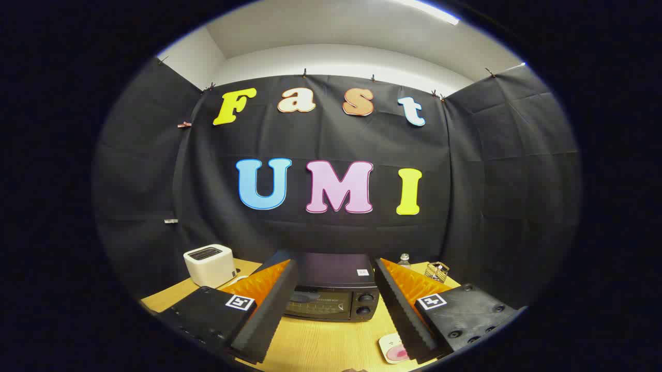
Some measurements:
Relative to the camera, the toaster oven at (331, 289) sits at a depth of 32.6 cm.
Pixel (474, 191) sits 84.3 cm from the camera.
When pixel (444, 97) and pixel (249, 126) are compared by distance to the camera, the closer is pixel (249, 126).
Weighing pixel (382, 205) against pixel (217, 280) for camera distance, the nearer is pixel (217, 280).
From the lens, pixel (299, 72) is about 90.4 cm away.
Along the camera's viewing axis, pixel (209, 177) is 78.5 cm out.
